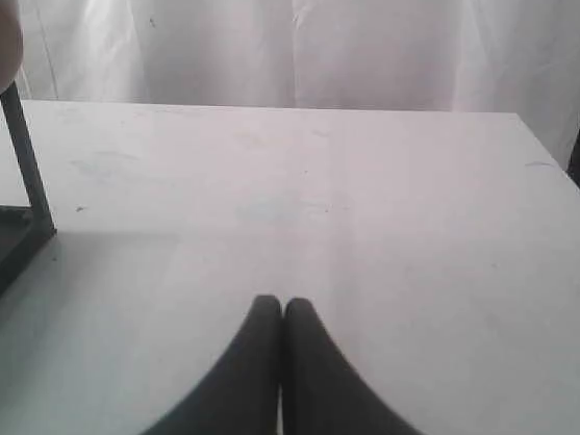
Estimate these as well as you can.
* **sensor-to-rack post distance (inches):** 16.3
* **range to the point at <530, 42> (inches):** 28.7
